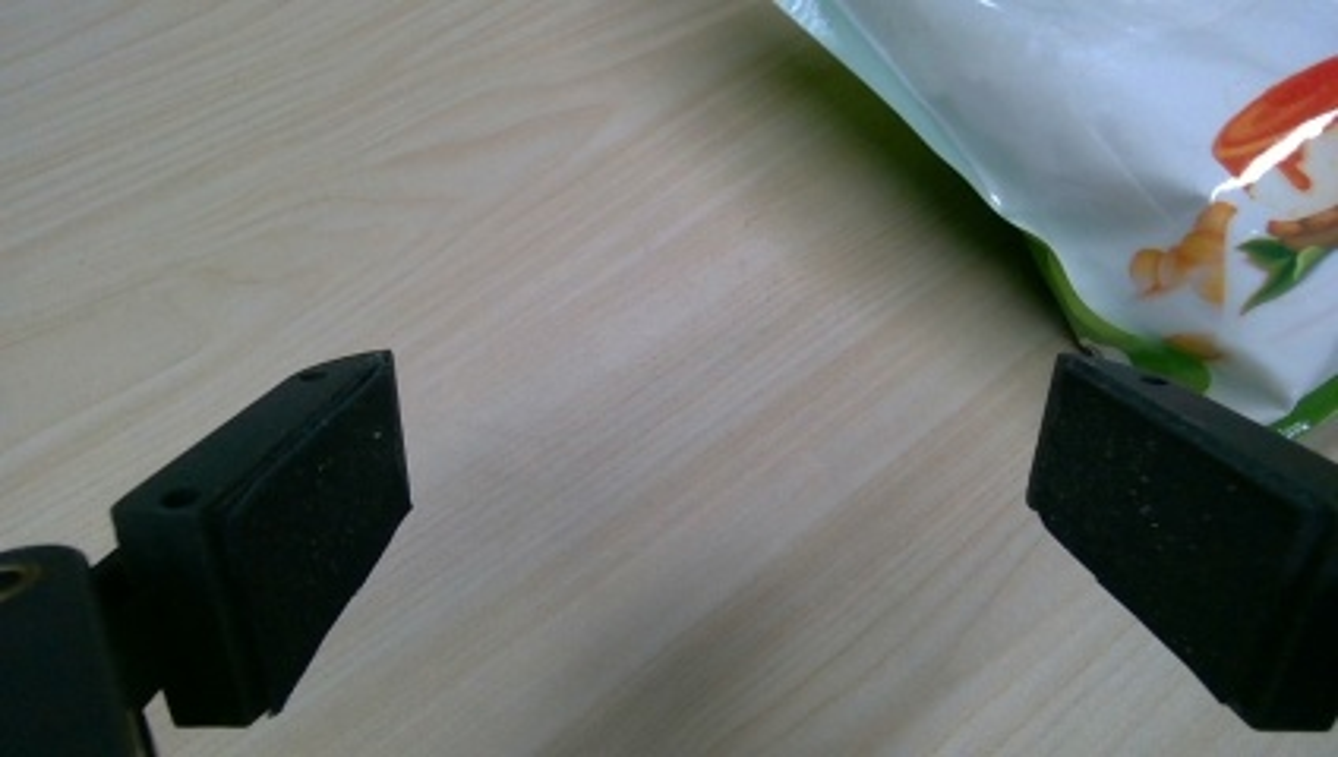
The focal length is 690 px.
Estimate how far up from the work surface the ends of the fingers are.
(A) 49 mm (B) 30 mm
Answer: (A) 49 mm
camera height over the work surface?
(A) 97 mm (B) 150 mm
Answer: (B) 150 mm
